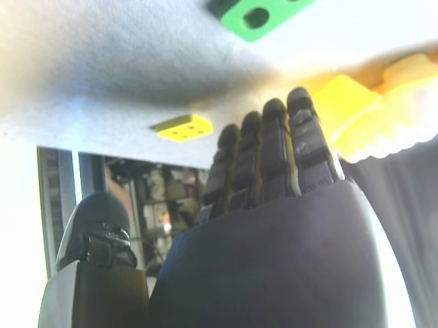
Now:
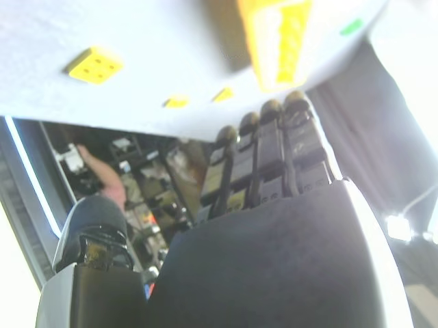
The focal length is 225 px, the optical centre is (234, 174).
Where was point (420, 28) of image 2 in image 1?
out of view
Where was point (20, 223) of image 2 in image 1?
[53, 234]
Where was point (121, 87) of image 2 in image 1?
[198, 140]
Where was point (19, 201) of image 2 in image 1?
[58, 211]
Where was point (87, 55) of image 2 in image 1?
[183, 121]
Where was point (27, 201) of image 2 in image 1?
[65, 213]
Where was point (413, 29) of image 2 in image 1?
out of view
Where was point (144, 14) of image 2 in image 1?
[258, 97]
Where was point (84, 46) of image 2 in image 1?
[183, 114]
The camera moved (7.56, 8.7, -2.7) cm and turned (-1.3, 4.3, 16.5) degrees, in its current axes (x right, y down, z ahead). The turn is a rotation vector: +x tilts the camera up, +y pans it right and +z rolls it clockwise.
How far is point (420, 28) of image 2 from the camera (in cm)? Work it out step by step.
Match in image 1: out of view, so can't triangulate
Depth ≈ 46.4 cm
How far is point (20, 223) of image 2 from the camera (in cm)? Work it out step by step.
Match in image 1: (53, 234)
Lens distortion: small
With the camera's turn undone = (53, 234) rotated by (1.3, -4.3, -16.5) degrees = (51, 286)
Parallax in y = 286 - 223 = 63 px
Pixels from centre = 286 - 174 = 112 px
Depth = (focal length * move down - pixels from centre * move ahead) / parallax = (225 * 8.7 - 112 * (-2.7)) / 63 = (1957.5 - (-302.4)) / 63 = 2259.9 / 63 = 35.9 cm
